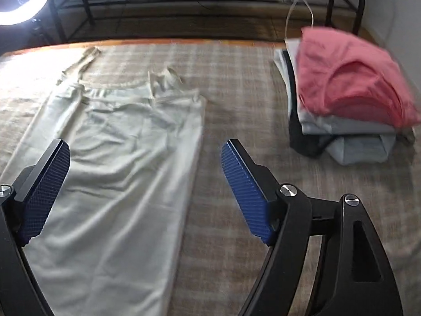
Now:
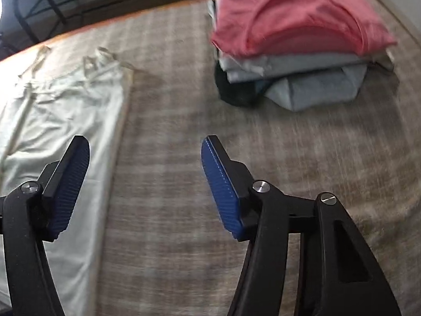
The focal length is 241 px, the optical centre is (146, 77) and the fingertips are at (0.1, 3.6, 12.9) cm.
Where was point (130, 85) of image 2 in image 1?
[204, 116]
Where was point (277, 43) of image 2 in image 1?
[343, 107]
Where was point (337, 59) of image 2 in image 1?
[380, 128]
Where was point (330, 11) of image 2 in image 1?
[383, 87]
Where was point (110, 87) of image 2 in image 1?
[185, 113]
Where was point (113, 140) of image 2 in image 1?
[191, 170]
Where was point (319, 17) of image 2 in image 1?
[375, 91]
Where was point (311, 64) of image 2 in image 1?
[362, 129]
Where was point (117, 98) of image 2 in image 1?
[195, 127]
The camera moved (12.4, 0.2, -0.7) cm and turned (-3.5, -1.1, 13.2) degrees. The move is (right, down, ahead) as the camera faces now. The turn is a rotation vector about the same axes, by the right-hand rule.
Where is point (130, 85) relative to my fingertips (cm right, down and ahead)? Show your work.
Match in image 1: (204, 116)
Lens distortion: small
With the camera's turn undone = (204, 116) rotated by (3.5, 1.1, -13.2) degrees = (214, 87)
Shift in x = 214 - 130 = 84 px
Pixels from centre = 214 - 146 = 68 px
Depth = (focal length * move right - pixels from centre * move ahead) / shift = (241 * 12.4 - 68 * (-0.7)) / 84 = (2988.4 - (-47.6)) / 84 = 3036 / 84 = 36.1 cm
Right of the camera = (x - centre x) * depth / focal length = (130 - 146) * 36.1 / 241 = -2.4 cm
Down from the camera = (y - centre y) * depth / focal length = (85 - 77) * 36.1 / 241 = 1.2 cm
From the fingertips = (right, down, depth) - fingertips = (-2.4, 1.2, 36.1) - (0.1, 3.6, 12.9) = (-2.5, -2.4, 23.2) cm
Between the fingers? no
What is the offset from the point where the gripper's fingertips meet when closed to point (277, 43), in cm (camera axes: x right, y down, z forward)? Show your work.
Match in image 1: (343, 107)
Lens distortion: too large to triangulate
Estimated depth ≈ 24.0 cm
Right of the camera ≈ 14.8 cm
Down from the camera ≈ -3.9 cm
From the fingertips = (right, down, depth) - fingertips = (14.8, -3.9, 24.0) - (0.1, 3.6, 12.9) = (14.7, -7.5, 11.1) cm
Between the fingers? no
